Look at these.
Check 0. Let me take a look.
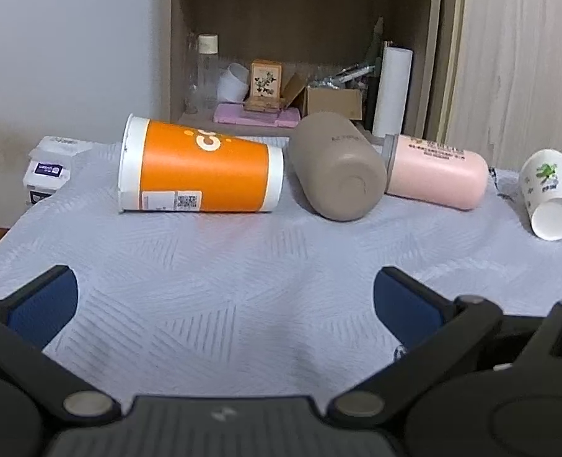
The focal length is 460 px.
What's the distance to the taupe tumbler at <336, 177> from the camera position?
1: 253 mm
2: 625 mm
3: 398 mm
3
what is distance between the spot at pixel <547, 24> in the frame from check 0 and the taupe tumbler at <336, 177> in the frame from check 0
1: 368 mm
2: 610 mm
2
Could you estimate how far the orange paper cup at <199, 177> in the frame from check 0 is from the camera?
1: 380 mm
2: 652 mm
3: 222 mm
1
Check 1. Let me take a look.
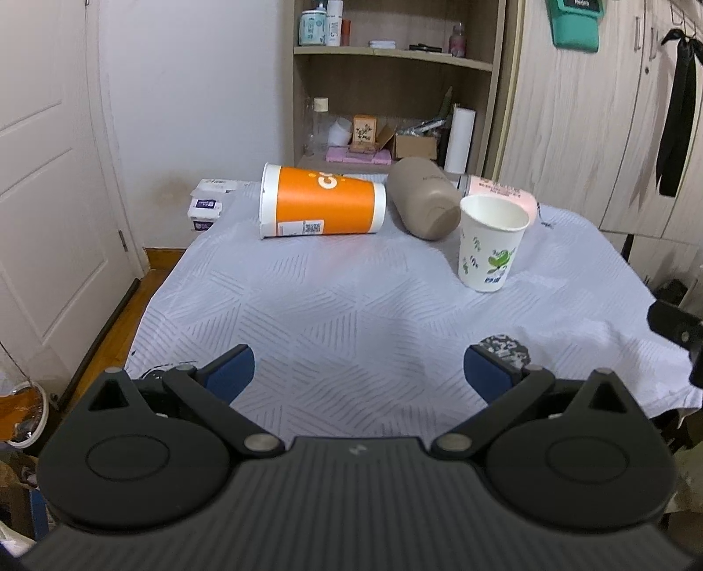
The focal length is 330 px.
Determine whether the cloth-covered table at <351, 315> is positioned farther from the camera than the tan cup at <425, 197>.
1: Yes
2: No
2
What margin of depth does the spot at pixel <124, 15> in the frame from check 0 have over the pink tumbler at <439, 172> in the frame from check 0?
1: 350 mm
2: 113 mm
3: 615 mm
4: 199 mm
3
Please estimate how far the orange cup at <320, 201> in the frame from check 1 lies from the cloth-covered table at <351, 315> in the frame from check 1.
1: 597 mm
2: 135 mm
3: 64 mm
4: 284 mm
2
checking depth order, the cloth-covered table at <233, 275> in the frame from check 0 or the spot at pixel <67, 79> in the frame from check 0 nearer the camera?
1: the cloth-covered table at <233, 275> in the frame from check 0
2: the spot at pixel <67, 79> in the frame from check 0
1
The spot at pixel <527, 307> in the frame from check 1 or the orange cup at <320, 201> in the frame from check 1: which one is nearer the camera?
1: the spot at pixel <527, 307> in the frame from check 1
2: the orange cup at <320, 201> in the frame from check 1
1
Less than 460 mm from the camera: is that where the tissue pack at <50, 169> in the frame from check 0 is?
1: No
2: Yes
1
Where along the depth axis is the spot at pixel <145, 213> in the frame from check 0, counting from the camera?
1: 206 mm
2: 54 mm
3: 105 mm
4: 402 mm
4
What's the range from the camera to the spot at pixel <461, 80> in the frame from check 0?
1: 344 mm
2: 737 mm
2
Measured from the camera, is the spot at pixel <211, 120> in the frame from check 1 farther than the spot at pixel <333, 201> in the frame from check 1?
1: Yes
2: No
1
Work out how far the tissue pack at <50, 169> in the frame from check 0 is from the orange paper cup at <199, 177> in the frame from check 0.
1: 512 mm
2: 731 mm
2
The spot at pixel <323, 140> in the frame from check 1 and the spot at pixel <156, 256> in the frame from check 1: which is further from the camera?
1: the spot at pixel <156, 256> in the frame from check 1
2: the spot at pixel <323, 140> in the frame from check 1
1
